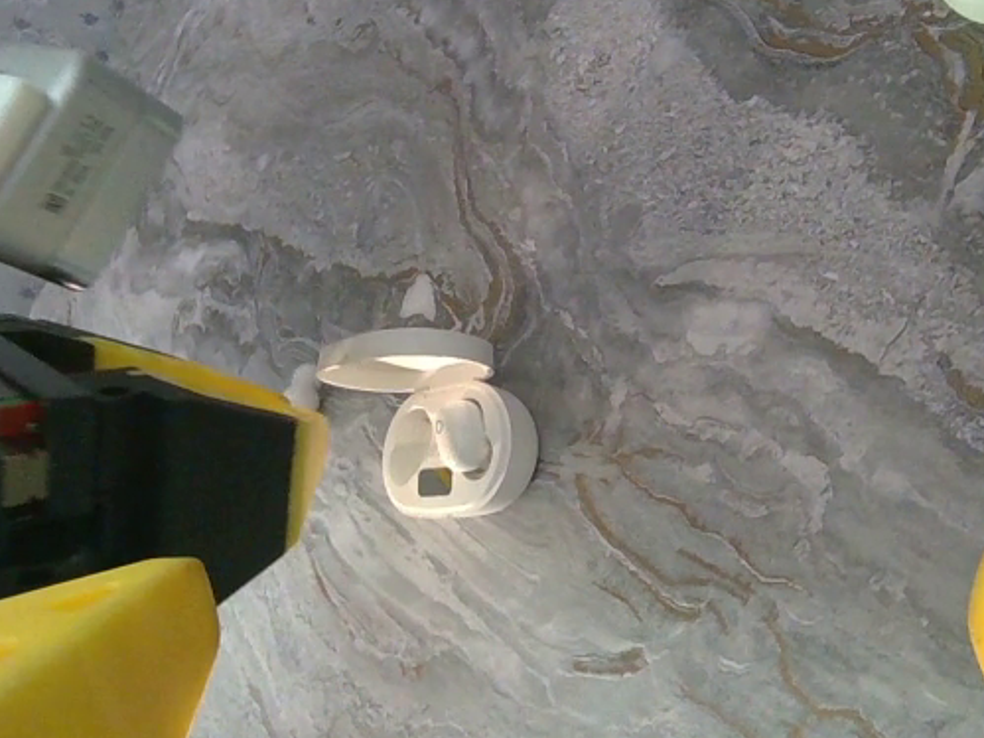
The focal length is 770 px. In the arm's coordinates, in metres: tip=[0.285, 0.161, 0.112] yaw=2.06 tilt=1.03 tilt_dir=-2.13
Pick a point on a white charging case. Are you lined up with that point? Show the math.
White charging case: at (462, 446)
Spot straight below the gripper: (886, 595)
Offset right in the image ≈ -0.107 m
Offset up in the image ≈ 0.043 m
Image right, in the arm's axes = (cos(yaw), sin(yaw)) = (cos(2.06), sin(2.06)) = (-0.470, 0.883)
Image up, in the arm's axes = (-sin(yaw), cos(yaw)) = (-0.883, -0.470)
Move = offset right * image right + offset up * image up = -0.107 * (-0.470, 0.883) + 0.043 * (-0.883, -0.470) = (0.012, -0.115) m
New position = tip + move = (0.285, 0.161) + (0.012, -0.115) = (0.297, 0.046) m
Distance to move = sqrt(0.012^2 + (-0.115)^2) = 0.116 m
Lined up (within 0.02 m)? 0.116 >= 0.02, so no
